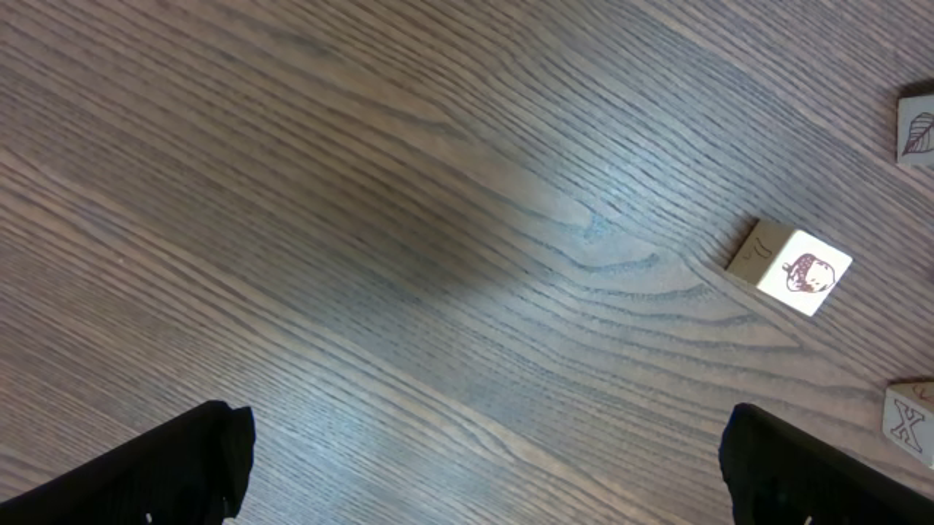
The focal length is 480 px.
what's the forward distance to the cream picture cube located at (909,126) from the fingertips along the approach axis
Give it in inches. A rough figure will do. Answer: 6
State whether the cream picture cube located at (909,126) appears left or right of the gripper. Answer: right
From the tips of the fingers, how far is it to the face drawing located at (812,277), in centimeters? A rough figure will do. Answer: 19
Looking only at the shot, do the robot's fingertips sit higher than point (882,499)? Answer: yes
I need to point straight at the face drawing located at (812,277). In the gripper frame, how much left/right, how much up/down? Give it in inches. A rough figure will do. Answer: right 6 / down 1
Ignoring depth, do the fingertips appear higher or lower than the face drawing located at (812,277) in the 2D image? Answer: lower
